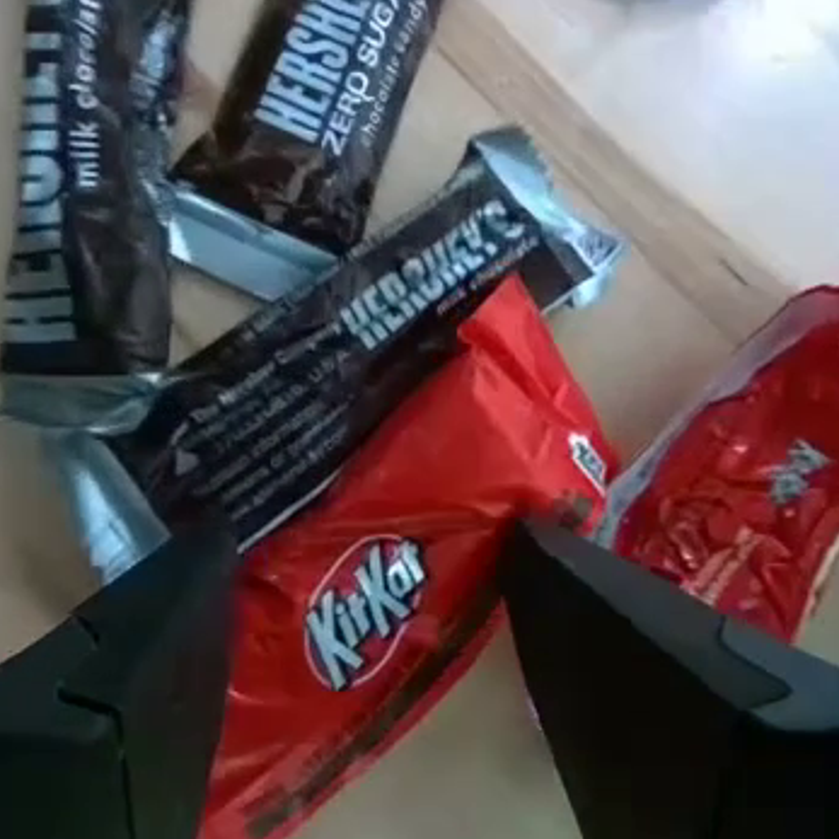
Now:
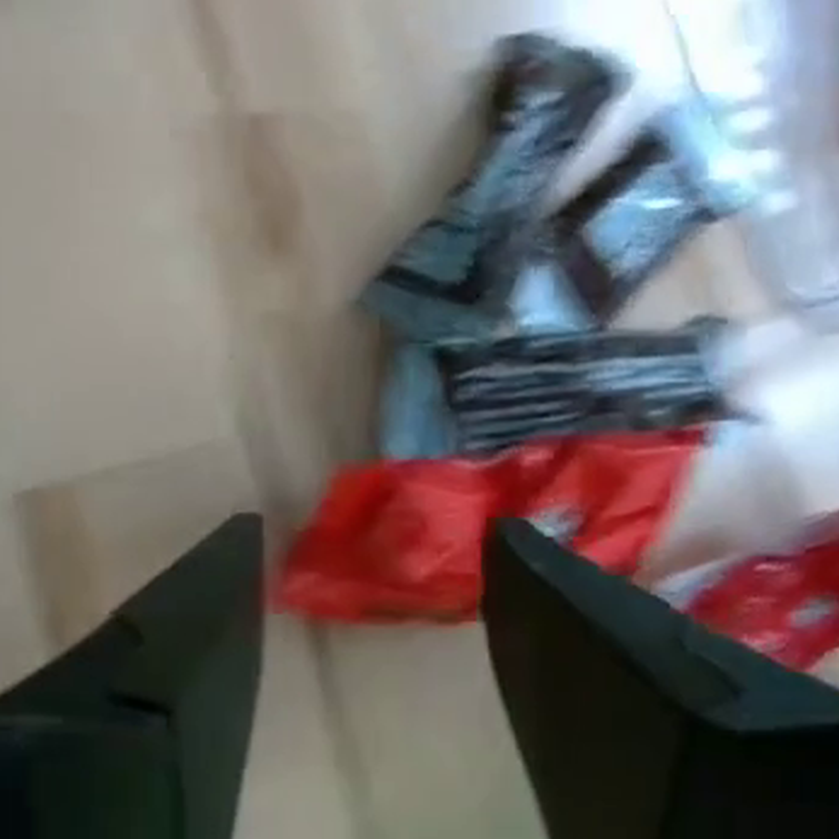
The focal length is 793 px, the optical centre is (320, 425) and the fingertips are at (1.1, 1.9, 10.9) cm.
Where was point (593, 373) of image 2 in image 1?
[350, 325]
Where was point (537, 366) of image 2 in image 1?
[272, 359]
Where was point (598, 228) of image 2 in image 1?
[283, 92]
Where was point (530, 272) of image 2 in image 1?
[184, 230]
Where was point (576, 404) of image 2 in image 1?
[344, 385]
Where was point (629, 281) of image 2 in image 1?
[367, 142]
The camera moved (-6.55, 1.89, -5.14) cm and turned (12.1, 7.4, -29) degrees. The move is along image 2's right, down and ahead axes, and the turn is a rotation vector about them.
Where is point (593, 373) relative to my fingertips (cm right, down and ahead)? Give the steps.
Match in image 1: (350, 325)
Lens distortion: small
With the camera's turn undone = (350, 325) rotated by (-12.1, -7.4, 29) degrees = (254, 488)
Disparity in x = 254 - 593 = -339 px
Pixels from centre = 254 - 320 = -66 px
Depth = (focal length · move right - pixels from centre · move ahead) / disparity = (793 · (-6.55) - (-66) · (-5.14)) / (-339) = (-5194.15 - 339.24) / (-339) = -5533.39 / (-339) = 16.3 cm
Right of the camera = (x - centre x) · depth / focal length = (593 - 320) · 16.3 / 793 = 5.6 cm
Down from the camera = (y - centre y) · depth / focal length = (373 - 425) · 16.3 / 793 = -1.1 cm
From the fingertips = (right, down, depth) - fingertips = (5.6, -1.1, 16.3) - (1.1, 1.9, 10.9) = (4.5, -3.0, 5.4) cm
Would the fingertips close on that exact spot? no
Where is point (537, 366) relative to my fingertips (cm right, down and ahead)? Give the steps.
Match in image 1: (272, 359)
Lens distortion: small
With the camera's turn undone = (272, 359) rotated by (-12.1, -7.4, 29) degrees = (169, 479)
Disparity in x = 169 - 537 = -368 px
Pixels from centre = 169 - 320 = -151 px
Depth = (focal length · move right - pixels from centre · move ahead) / disparity = (793 · (-6.55) - (-151) · (-5.14)) / (-368) = (-5194.15 - 776.14) / (-368) = -5970.29 / (-368) = 16.2 cm
Right of the camera = (x - centre x) · depth / focal length = (537 - 320) · 16.2 / 793 = 4.4 cm
Down from the camera = (y - centre y) · depth / focal length = (366 - 425) · 16.2 / 793 = -1.2 cm
From the fingertips = (right, down, depth) - fingertips = (4.4, -1.2, 16.2) - (1.1, 1.9, 10.9) = (3.3, -3.1, 5.3) cm
Would the fingertips close on that exact spot? no
